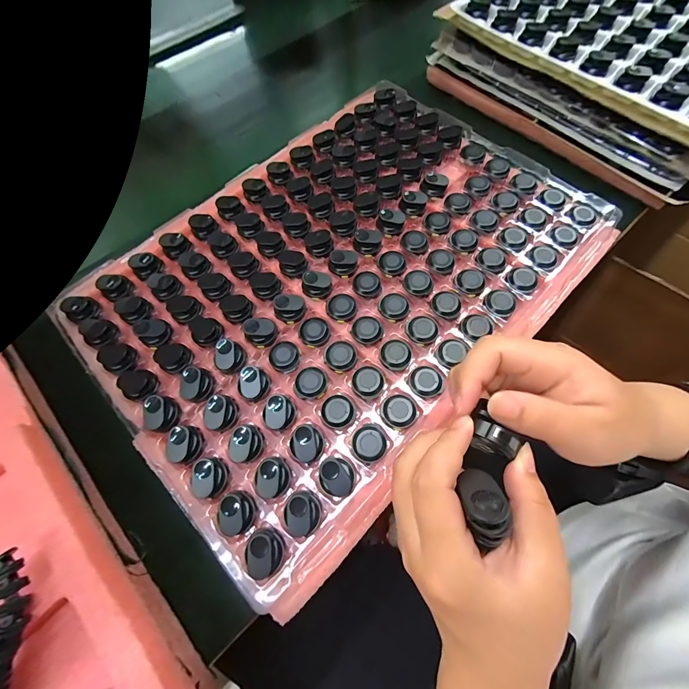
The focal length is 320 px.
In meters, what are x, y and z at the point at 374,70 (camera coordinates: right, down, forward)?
(0.069, -0.632, 0.741)

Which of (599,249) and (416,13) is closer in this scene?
(599,249)

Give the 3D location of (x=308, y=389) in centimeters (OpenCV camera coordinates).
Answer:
(-3.2, 4.0, 28.7)

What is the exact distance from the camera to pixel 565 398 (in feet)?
0.57

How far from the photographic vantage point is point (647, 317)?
1.620ft

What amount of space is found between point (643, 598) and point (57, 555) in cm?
35.8

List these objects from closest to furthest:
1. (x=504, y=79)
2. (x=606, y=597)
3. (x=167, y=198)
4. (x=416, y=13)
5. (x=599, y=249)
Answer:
1. (x=606, y=597)
2. (x=599, y=249)
3. (x=504, y=79)
4. (x=416, y=13)
5. (x=167, y=198)

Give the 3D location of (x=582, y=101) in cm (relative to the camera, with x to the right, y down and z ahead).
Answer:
(27.8, -28.4, 37.6)

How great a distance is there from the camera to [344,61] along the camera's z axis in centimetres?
71.3

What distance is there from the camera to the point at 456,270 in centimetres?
33.6

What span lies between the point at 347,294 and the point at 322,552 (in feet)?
0.74

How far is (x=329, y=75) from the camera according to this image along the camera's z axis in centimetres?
71.8

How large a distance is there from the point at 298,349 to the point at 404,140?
0.974 ft

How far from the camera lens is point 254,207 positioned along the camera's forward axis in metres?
0.38

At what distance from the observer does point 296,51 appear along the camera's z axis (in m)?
0.66

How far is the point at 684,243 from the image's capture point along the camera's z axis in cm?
72.3

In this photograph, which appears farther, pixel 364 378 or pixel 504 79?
pixel 504 79

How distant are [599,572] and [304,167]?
1.657 feet

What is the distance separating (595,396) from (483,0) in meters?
0.53

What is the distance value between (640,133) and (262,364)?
1.568ft

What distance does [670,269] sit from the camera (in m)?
0.77

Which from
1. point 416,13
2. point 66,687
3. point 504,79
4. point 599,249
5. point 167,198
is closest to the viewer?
point 66,687

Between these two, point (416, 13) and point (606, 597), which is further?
point (416, 13)
